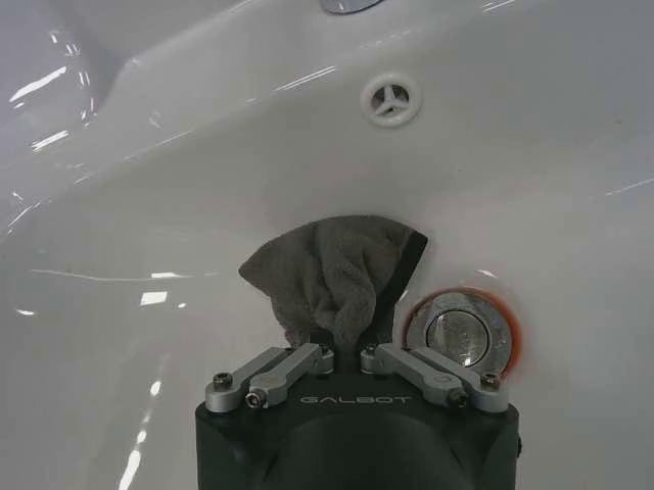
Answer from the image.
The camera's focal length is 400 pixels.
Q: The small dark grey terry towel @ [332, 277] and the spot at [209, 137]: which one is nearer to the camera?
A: The small dark grey terry towel @ [332, 277]
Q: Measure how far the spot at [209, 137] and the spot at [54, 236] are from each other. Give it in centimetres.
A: Around 14.0cm
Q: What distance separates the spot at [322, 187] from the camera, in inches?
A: Around 9.6in
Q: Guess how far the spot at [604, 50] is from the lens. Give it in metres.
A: Around 0.177m
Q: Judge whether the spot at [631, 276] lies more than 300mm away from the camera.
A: No
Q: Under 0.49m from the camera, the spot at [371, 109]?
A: Yes
